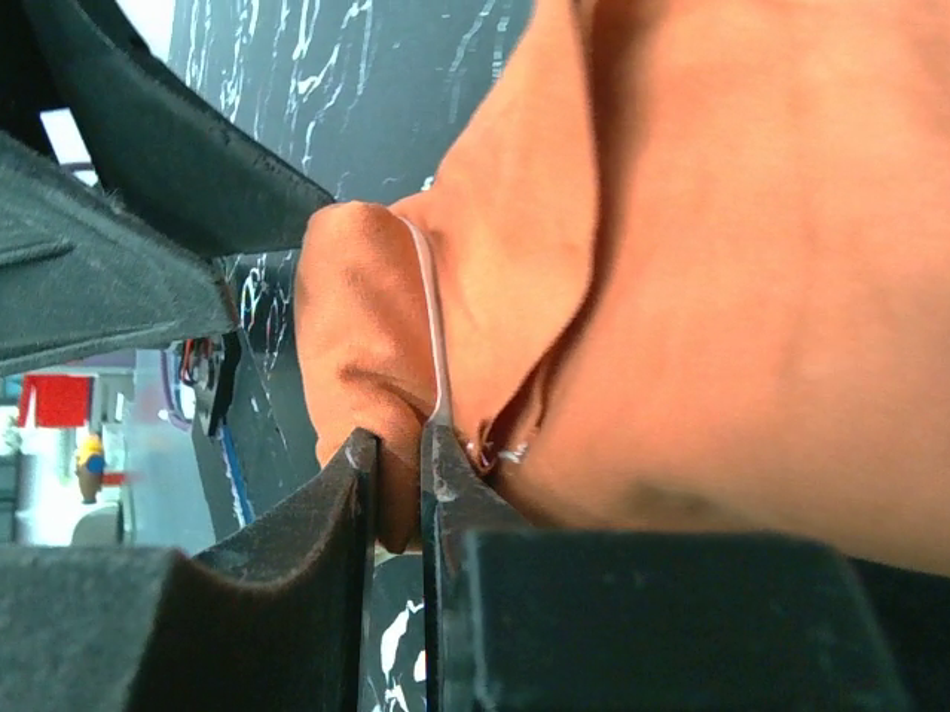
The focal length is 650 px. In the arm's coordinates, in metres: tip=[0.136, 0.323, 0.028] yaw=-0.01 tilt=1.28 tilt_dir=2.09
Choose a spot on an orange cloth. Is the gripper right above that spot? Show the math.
Orange cloth: pixel (738, 214)
Going straight down, the gripper lands at: (434, 439)
Offset right in the image ≈ 0.080 m
Offset up in the image ≈ 0.032 m
Image right, in the arm's axes = (cos(yaw), sin(yaw)) = (cos(-0.01), sin(-0.01)) = (1.000, -0.010)
Image up, in the arm's axes = (-sin(yaw), cos(yaw)) = (0.010, 1.000)
Move = offset right × image right + offset up × image up = 0.080 × (1.000, -0.010) + 0.032 × (0.010, 1.000) = (0.080, 0.031) m
Target = tip + move = (0.136, 0.323) + (0.080, 0.031) = (0.216, 0.354) m
Distance to move = √(0.080² + 0.031²) = 0.086 m
Lined up (within 0.02 m)? 0.086 ≥ 0.02, so no
